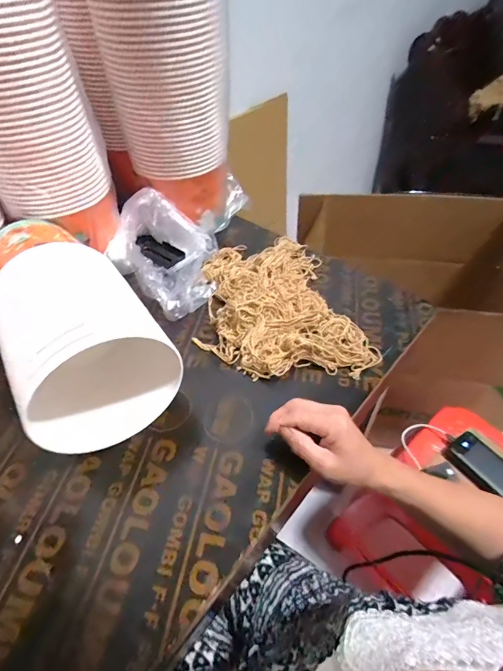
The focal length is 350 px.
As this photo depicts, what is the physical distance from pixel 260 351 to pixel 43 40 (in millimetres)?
494

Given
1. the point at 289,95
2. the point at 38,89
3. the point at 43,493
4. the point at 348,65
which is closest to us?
the point at 43,493

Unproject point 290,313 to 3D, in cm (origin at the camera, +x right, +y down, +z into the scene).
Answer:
(6.0, -3.4, 54.6)

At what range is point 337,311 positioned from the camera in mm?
558

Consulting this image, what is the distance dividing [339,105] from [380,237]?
0.43 meters

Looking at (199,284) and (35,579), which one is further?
(199,284)

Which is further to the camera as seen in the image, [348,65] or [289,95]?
[289,95]

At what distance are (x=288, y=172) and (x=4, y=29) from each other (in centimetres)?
134.2

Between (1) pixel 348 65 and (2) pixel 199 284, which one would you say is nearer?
(2) pixel 199 284

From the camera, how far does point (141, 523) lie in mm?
374

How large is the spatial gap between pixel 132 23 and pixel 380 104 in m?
0.76

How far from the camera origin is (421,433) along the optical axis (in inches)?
30.50

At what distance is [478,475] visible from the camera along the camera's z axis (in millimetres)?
699

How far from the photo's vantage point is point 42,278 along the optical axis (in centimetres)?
42.3

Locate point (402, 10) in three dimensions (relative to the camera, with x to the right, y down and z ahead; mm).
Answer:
(232, -499, 542)

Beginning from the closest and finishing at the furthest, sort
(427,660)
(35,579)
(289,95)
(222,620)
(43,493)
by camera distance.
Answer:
(427,660), (35,579), (43,493), (222,620), (289,95)

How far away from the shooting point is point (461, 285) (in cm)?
125.8

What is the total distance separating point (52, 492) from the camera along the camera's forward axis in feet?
1.30

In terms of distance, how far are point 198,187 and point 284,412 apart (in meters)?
0.47

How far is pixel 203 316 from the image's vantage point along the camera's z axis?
1.902ft

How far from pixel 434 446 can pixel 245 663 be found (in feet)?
1.81

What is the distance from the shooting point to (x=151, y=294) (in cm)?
56.0

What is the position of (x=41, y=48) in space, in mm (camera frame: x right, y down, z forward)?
(-274, -374, 460)
